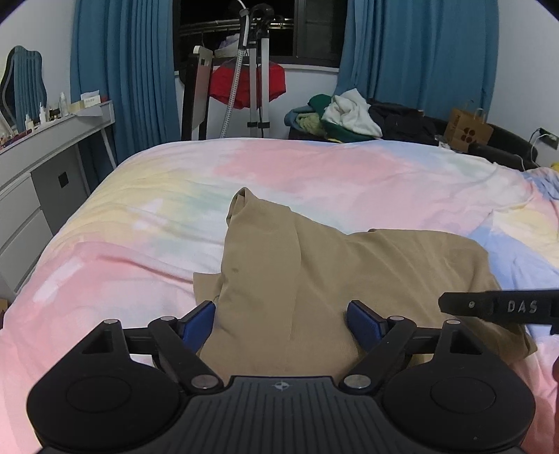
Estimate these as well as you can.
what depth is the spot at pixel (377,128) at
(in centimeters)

about 127 centimeters

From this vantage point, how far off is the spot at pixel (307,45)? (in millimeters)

about 1644 millimeters

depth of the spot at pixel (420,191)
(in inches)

about 17 inches

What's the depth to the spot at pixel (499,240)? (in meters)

about 0.31 meters

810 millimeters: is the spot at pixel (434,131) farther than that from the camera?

yes

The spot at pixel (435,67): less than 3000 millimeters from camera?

yes

